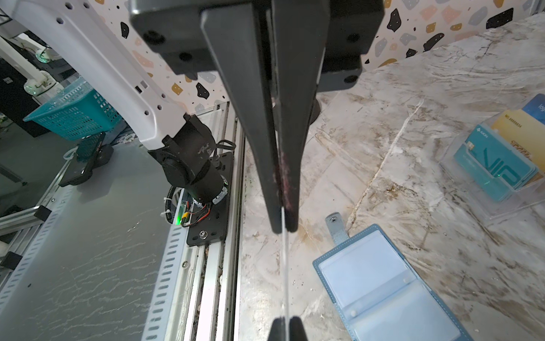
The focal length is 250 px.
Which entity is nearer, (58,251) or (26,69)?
(58,251)

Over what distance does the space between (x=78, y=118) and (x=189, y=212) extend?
52.0 cm

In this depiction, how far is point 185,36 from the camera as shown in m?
0.10

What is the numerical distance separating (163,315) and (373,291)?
293 mm

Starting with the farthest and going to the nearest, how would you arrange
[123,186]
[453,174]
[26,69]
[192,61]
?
[26,69]
[123,186]
[453,174]
[192,61]

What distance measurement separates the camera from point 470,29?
1.940ft

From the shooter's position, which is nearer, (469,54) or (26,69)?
(469,54)

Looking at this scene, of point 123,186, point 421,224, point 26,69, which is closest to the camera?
point 421,224

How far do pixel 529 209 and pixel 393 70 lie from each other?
0.37m

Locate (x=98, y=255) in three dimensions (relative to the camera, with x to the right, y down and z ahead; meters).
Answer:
(-0.328, 0.153, 0.483)

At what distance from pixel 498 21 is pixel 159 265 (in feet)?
2.88

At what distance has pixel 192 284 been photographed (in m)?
0.37

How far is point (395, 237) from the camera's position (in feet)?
1.04

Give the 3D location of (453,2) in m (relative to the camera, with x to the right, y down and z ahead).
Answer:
(0.406, -0.348, 0.558)

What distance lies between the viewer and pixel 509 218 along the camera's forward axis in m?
0.28

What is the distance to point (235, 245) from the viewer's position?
15.93 inches

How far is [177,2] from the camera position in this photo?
91 millimetres

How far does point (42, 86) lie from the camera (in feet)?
3.39

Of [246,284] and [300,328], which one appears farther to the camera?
[246,284]

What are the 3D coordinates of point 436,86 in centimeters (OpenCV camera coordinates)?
(31.9, -15.1, 47.6)

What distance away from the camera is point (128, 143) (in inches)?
29.11

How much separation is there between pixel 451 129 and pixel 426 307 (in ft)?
0.92

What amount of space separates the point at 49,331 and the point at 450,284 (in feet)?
1.94
